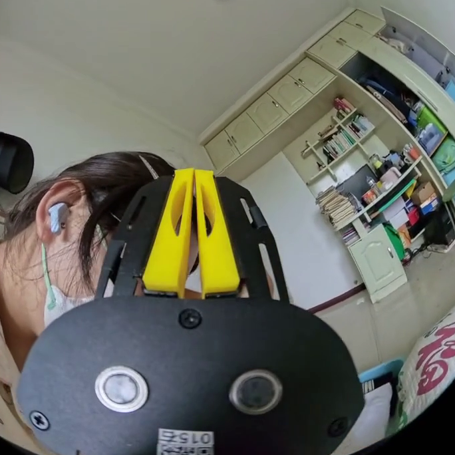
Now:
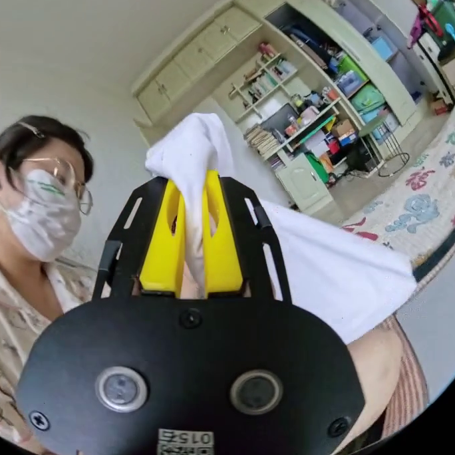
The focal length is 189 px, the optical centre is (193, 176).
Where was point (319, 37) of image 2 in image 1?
[396, 88]
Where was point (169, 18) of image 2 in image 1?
[245, 67]
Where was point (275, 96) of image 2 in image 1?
[352, 156]
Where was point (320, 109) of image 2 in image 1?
[401, 171]
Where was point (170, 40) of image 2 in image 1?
[244, 91]
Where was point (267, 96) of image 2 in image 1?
[343, 155]
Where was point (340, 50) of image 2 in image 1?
[417, 100]
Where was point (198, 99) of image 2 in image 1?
[269, 155]
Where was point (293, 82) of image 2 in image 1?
[370, 141]
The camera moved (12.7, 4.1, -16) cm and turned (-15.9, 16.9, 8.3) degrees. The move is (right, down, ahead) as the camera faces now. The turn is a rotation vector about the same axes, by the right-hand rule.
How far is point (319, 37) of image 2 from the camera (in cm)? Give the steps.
Match in image 1: (396, 88)
Lens distortion: too large to triangulate
Depth by eye ≈ 144.6 cm
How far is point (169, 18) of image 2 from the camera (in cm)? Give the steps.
Match in image 1: (245, 67)
Lens distortion: too large to triangulate
Depth by eye ≈ 179.2 cm
